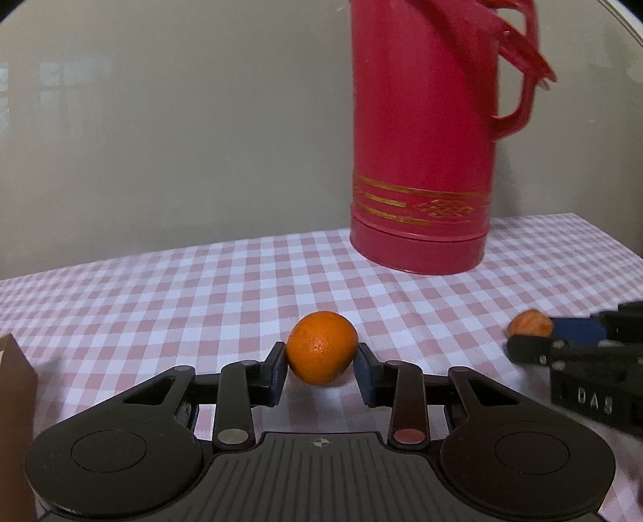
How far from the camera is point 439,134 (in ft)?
0.665

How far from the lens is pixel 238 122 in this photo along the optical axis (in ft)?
0.990

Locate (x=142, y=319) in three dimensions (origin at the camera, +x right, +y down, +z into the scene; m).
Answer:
(-0.149, 0.035, 0.217)

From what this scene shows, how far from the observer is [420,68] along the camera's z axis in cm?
17.8

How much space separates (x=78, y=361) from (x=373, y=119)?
312 mm

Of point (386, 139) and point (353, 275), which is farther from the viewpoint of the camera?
point (353, 275)

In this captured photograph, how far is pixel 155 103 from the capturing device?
0.268 metres

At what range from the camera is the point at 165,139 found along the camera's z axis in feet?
0.962

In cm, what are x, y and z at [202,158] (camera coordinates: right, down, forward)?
(-14.1, -14.0, 31.5)

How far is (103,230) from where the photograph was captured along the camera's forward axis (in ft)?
1.086

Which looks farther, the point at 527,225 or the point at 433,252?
the point at 527,225

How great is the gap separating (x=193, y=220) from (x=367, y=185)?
0.223 metres

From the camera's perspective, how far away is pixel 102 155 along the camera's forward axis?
11.11 inches

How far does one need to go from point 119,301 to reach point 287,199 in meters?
0.226

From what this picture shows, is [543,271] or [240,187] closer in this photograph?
[543,271]

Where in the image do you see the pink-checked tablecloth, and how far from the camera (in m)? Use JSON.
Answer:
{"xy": [201, 289], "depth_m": 0.251}

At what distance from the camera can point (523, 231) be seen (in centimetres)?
34.2

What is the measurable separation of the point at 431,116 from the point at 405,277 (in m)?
0.139
